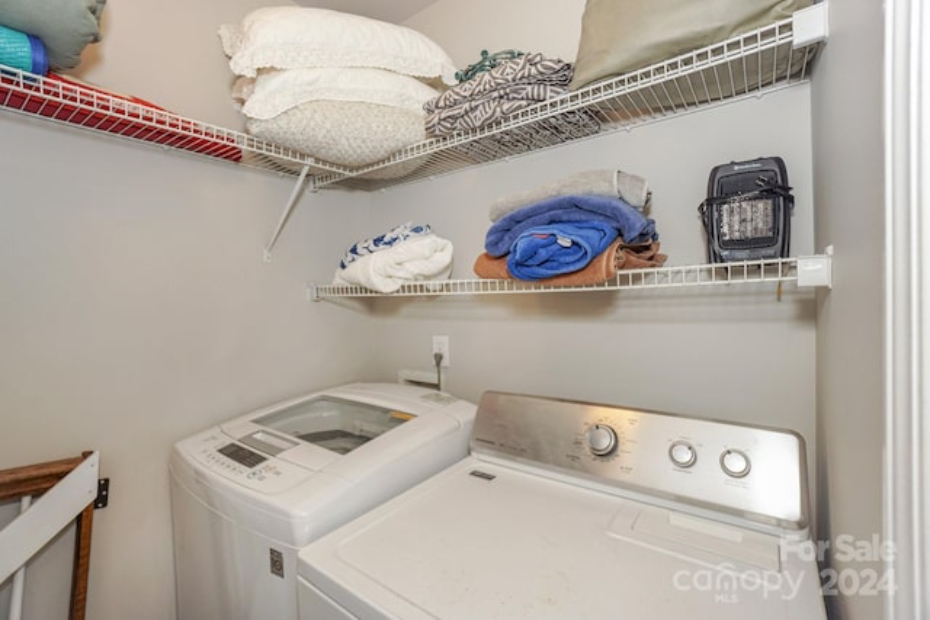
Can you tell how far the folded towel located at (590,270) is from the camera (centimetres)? 104.7
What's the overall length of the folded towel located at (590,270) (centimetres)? 40.8
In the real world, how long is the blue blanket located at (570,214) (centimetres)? 34.8
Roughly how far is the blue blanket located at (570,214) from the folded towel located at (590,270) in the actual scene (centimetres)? 13.2
